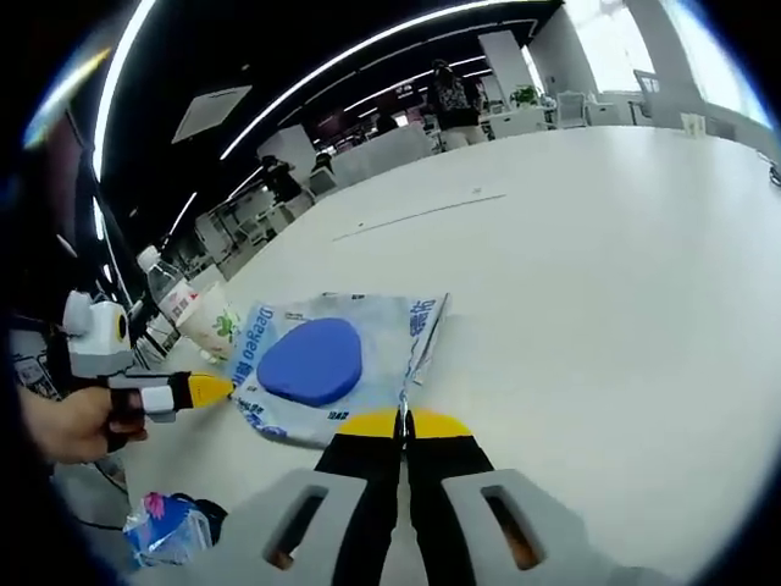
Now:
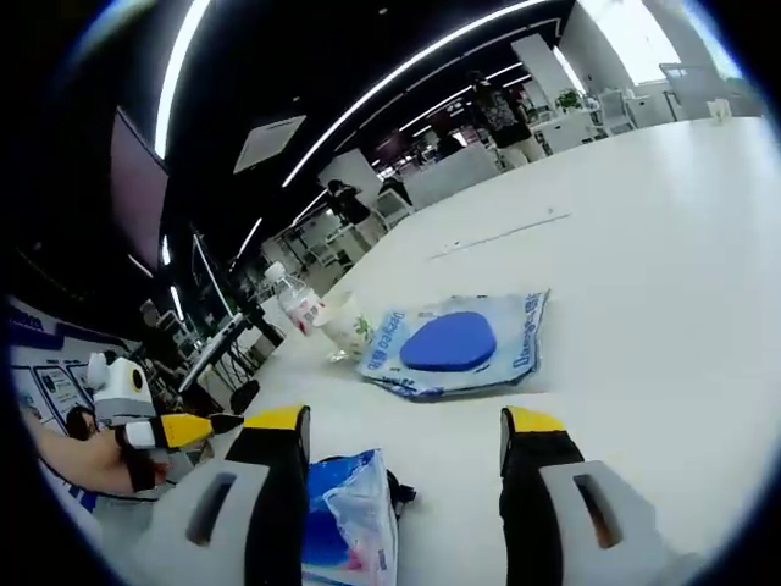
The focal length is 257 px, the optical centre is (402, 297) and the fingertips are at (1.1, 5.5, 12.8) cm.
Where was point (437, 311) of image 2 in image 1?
[307, 313]
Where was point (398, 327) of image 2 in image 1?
[265, 331]
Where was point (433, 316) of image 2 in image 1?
[303, 320]
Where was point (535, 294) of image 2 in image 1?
[426, 303]
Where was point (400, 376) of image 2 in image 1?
[252, 400]
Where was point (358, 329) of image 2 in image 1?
[219, 330]
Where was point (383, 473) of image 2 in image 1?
[202, 534]
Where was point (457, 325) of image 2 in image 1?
[321, 337]
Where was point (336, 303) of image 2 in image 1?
[205, 296]
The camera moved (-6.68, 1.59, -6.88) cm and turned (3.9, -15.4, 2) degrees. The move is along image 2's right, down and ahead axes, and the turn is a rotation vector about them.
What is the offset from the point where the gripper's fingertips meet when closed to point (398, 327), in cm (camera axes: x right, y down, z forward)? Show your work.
In image 1: (265, 331)
Lens distortion: too large to triangulate
Estimated depth ≈ 33.3 cm
Right of the camera = (x - centre x) × depth / focal length = (398 - 402) × 33.3 / 257 = -0.5 cm
Down from the camera = (y - centre y) × depth / focal length = (327 - 297) × 33.3 / 257 = 3.9 cm
From the fingertips = (right, down, depth) - fingertips = (-0.5, 3.9, 33.3) - (1.1, 5.5, 12.8) = (-1.6, -1.6, 20.5) cm
Between the fingers? no
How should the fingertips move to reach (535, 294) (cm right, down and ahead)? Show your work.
In image 1: (426, 303)
Lens distortion: too large to triangulate
Estimated depth ≈ 22.4 cm
Right of the camera ≈ 12.8 cm
Down from the camera ≈ -0.3 cm
From the fingertips = (right, down, depth) - fingertips = (12.8, -0.3, 22.4) - (1.1, 5.5, 12.8) = (11.7, -5.8, 9.6) cm
Between the fingers? no
